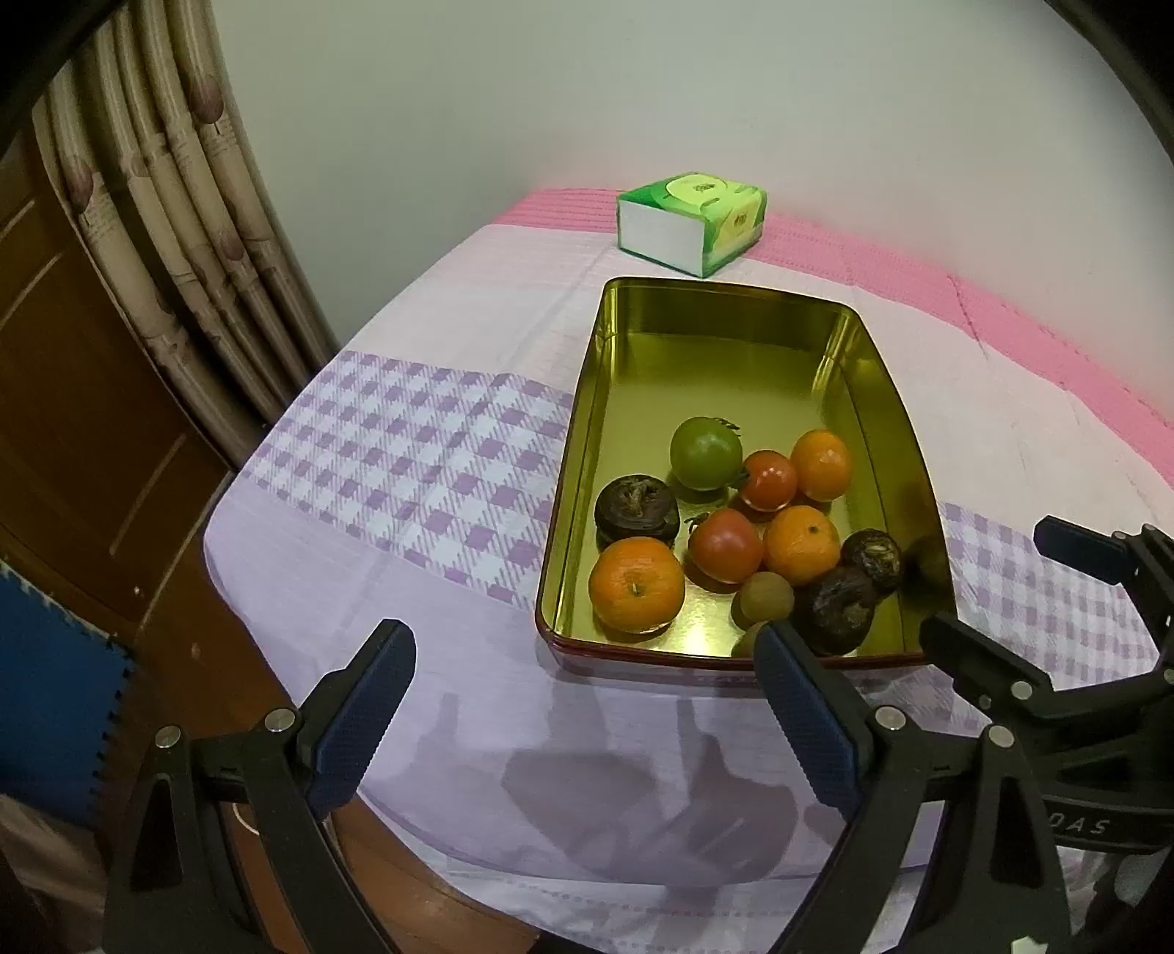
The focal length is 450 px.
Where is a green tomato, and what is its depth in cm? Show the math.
Location: (706, 453)
Opposite edges: (704, 416), (708, 491)
Span in pixels = sqrt((708 - 704)^2 + (491 - 416)^2) = 75 px
True span: about 3.8 cm
Distance from the camera = focal length * true span / span in pixels = 450 * 3.8 / 75 = 22.8 cm
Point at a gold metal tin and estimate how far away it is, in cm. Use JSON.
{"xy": [733, 294], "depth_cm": 26.6}
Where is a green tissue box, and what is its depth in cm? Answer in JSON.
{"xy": [690, 221], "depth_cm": 31.8}
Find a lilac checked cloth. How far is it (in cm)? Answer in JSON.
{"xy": [409, 456], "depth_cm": 26.4}
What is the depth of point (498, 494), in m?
0.239
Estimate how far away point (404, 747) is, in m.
0.171
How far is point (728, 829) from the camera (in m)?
0.143
